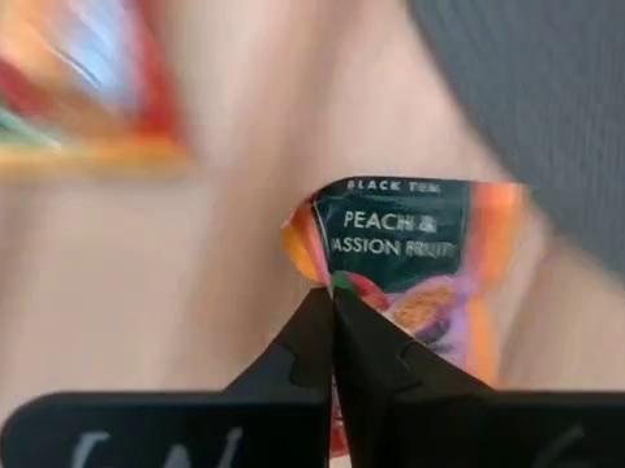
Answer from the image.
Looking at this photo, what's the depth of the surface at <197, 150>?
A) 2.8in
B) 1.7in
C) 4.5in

C)

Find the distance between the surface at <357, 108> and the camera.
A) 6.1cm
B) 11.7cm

B)

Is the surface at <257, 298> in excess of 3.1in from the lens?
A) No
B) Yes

B)

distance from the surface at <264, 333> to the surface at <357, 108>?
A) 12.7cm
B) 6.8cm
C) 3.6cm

B)

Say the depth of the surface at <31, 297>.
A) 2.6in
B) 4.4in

B)

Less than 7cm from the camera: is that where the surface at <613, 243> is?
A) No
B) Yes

A)

